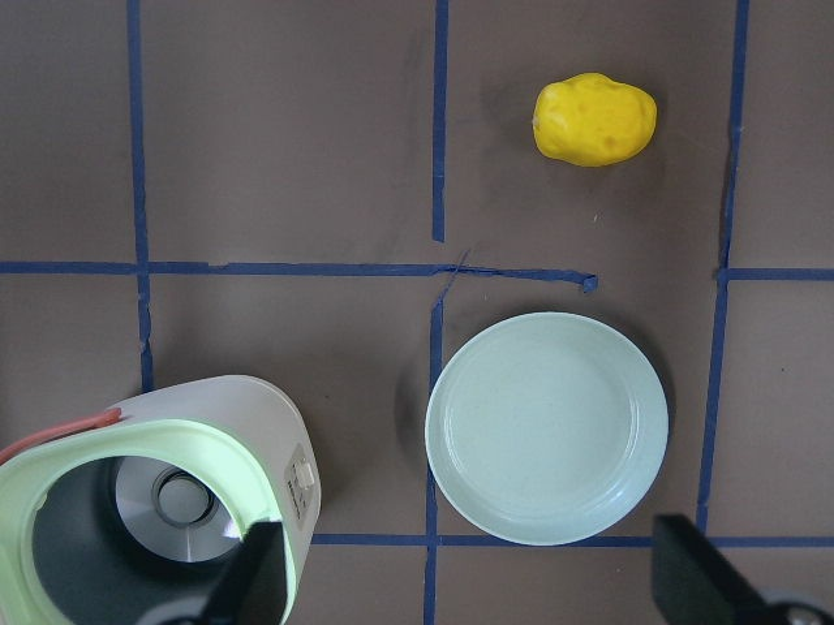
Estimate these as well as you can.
Along the approach direction, how far must the gripper still advance to reach the button at (x=304, y=477)?
A. 522 mm
B. 275 mm
C. 990 mm
D. 145 mm
B
Tell me the sideways distance I'd have to cover to line up with the button at (x=304, y=477).
A. 98 mm to the left
B. 98 mm to the right
A
